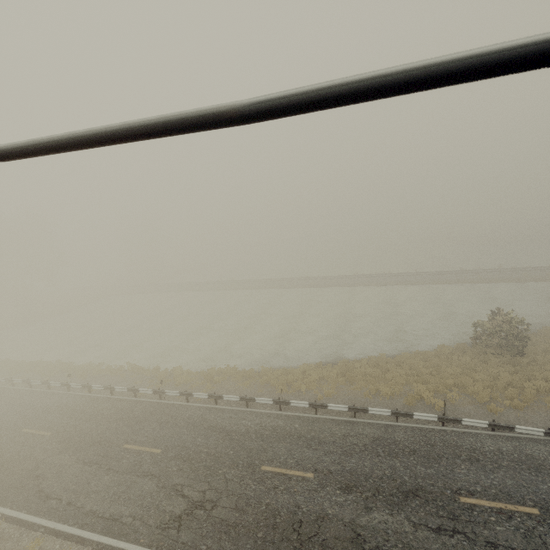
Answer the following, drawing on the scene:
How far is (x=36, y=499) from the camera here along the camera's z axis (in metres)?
11.6

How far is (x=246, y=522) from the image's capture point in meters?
9.73

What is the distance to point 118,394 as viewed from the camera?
19078mm

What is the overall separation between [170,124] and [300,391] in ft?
59.3

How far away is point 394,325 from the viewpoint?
2653 cm

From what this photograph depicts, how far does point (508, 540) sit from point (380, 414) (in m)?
5.63

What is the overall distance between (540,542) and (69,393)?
25469mm

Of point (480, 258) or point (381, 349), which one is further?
point (480, 258)

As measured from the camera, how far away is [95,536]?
389 inches

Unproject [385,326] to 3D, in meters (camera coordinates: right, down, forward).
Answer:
(10.60, 4.99, 26.39)

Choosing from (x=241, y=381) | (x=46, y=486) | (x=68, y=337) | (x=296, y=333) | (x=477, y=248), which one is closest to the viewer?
(x=46, y=486)

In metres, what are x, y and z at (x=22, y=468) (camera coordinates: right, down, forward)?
(-12.15, 9.33, 13.24)

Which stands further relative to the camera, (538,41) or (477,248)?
(477,248)

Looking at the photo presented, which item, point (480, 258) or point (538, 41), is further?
point (480, 258)

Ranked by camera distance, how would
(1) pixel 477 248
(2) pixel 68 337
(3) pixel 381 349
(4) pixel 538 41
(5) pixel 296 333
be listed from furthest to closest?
1. (1) pixel 477 248
2. (2) pixel 68 337
3. (5) pixel 296 333
4. (3) pixel 381 349
5. (4) pixel 538 41

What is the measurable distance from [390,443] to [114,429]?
567 inches

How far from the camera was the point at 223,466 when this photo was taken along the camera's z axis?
12062 mm

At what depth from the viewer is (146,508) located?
10.6 metres
